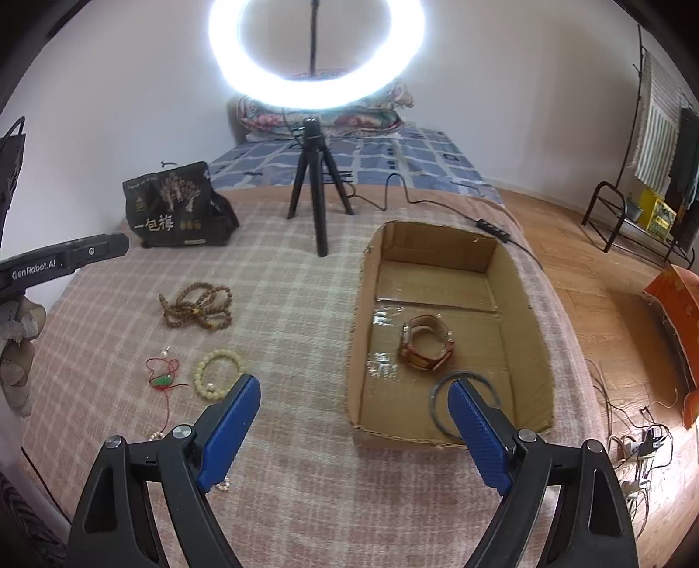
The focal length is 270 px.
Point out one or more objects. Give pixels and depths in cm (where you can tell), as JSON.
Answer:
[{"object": "brown-strap watch", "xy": [427, 343], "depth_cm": 27.5}, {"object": "dark metal bangle", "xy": [433, 401]}, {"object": "cardboard box", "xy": [513, 316], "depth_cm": 26.0}]

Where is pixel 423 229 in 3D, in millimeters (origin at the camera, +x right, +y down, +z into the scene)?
(92, -97, 330)

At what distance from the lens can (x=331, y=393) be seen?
243mm

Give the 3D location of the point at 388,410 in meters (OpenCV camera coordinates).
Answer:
(0.033, 0.094, 0.225)

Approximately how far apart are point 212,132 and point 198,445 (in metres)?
1.172

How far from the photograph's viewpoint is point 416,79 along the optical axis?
3.518 ft

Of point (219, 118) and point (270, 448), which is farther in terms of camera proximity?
point (219, 118)

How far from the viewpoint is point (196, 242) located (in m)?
0.402

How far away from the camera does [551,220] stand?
1220 mm

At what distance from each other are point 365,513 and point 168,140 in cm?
102.4

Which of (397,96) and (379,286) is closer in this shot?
(379,286)

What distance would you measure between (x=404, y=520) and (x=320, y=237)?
1.199ft

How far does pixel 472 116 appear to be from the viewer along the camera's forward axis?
116.9 cm

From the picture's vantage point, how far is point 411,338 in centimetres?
27.9

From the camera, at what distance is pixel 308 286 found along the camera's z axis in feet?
1.115

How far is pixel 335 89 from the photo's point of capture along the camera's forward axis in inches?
10.17

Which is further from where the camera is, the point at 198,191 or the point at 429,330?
the point at 198,191

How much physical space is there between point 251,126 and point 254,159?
319mm
